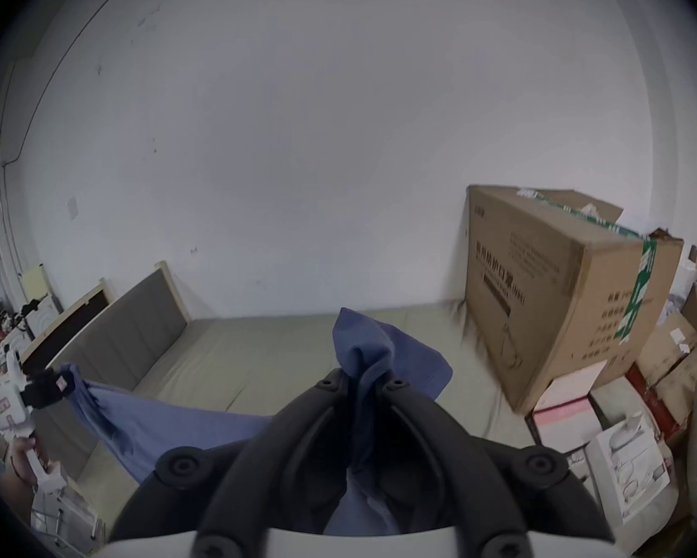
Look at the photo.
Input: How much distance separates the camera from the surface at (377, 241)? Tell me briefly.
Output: Roughly 36.8 inches from the viewpoint.
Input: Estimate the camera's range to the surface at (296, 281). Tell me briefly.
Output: Depth: 41.5 inches.
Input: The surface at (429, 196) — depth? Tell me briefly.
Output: Approximately 32.7 inches.
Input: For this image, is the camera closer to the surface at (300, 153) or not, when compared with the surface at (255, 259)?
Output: yes
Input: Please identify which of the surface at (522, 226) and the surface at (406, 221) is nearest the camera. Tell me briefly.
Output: the surface at (522, 226)
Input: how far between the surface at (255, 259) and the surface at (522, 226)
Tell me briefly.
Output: 39.6 inches
